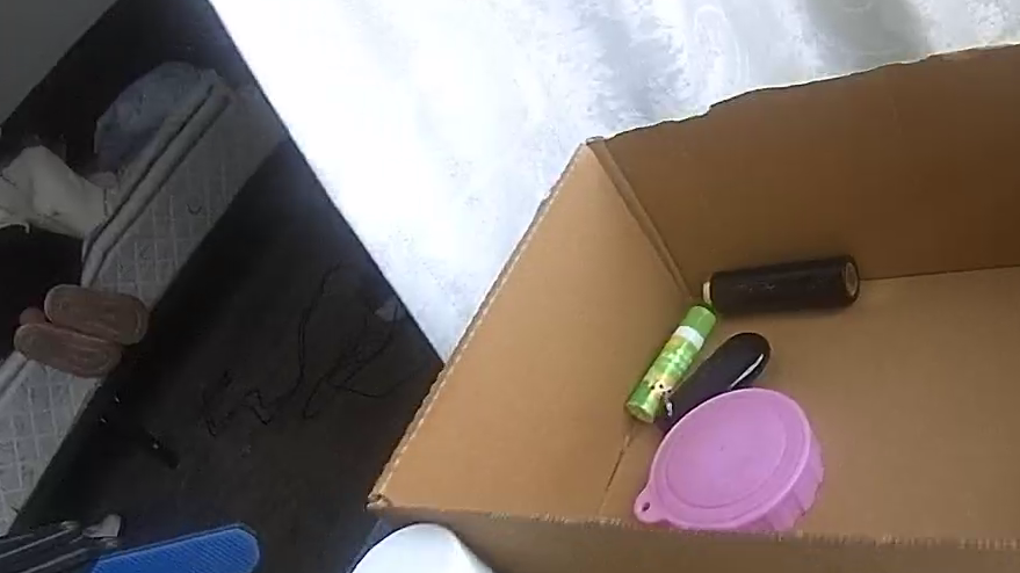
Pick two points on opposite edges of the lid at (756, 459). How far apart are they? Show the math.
Actual size ≈ 7.2 cm
Edges: (652, 459), (823, 459)
Size in the image = 823 - 652 = 171 px
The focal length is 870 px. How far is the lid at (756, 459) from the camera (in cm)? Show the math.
Depth = focal length · actual size / size in the image = 870 · 7.2 / 171 = 36.6 cm
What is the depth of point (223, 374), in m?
1.991
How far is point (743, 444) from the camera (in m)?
0.347
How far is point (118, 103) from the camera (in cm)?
202.8
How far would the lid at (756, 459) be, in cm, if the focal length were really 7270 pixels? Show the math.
Depth = focal length · actual size / size in the image = 7270 · 7.2 / 171 = 306.1 cm
